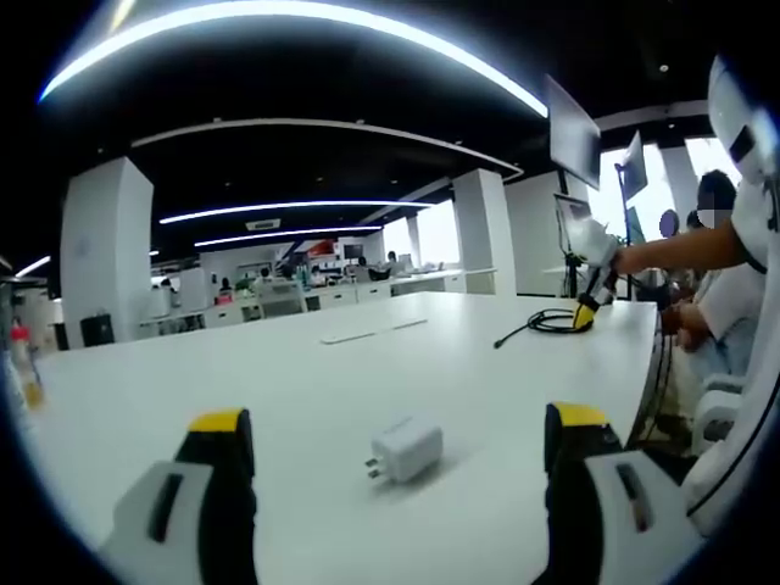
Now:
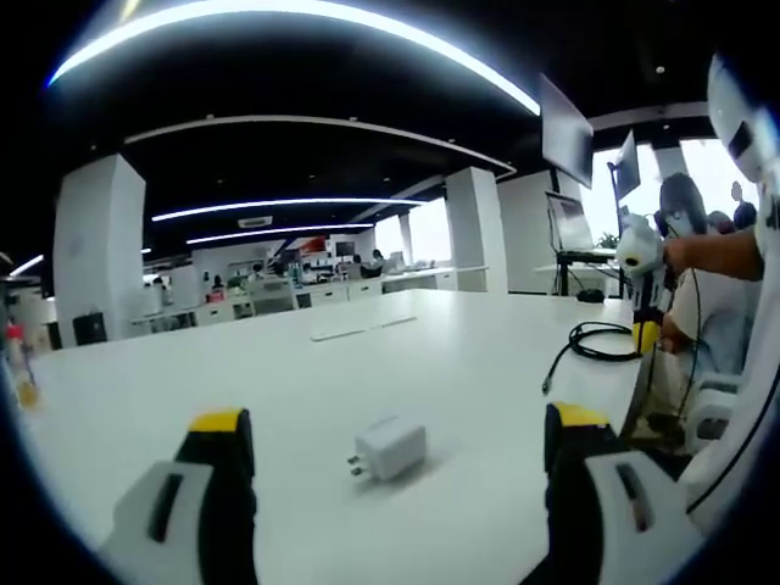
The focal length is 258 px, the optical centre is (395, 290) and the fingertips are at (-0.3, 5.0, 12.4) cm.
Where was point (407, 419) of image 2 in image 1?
[421, 420]
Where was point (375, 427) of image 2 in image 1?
[393, 429]
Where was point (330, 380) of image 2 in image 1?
[343, 383]
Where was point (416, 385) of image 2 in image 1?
[429, 388]
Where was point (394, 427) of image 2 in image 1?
[410, 429]
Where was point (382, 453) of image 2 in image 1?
[399, 456]
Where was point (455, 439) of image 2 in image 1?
[469, 440]
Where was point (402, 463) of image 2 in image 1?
[419, 465]
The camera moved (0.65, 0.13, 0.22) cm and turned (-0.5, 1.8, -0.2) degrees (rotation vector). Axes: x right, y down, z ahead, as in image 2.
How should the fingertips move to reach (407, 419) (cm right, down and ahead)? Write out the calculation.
Match in image 1: (421, 420)
Lens distortion: small
Corrected for the turn = (421, 420) rotated by (0.5, -1.8, 0.2) degrees = (412, 417)
Parallax in x = 412 - 407 = 5 px, too small to triangulate
Depth by eye ≈ 18.3 cm
Right of the camera ≈ 0.9 cm
Down from the camera ≈ 10.0 cm
From the fingertips = (right, down, depth) - fingertips = (0.9, 10.0, 18.3) - (-0.3, 5.0, 12.4) = (1.2, 5.0, 5.9) cm
Between the fingers? no
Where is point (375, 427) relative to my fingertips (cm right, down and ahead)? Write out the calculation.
Match in image 1: (393, 429)
Lens distortion: small
Corrected for the turn = (393, 429) rotated by (0.5, -1.8, 0.2) degrees = (384, 426)
Parallax in x = 384 - 375 = 9 px, too small to triangulate
Depth by eye ≈ 17.6 cm
Right of the camera ≈ -1.5 cm
Down from the camera ≈ 10.4 cm
From the fingertips = (right, down, depth) - fingertips = (-1.5, 10.4, 17.6) - (-0.3, 5.0, 12.4) = (-1.2, 5.4, 5.2) cm
Between the fingers? no
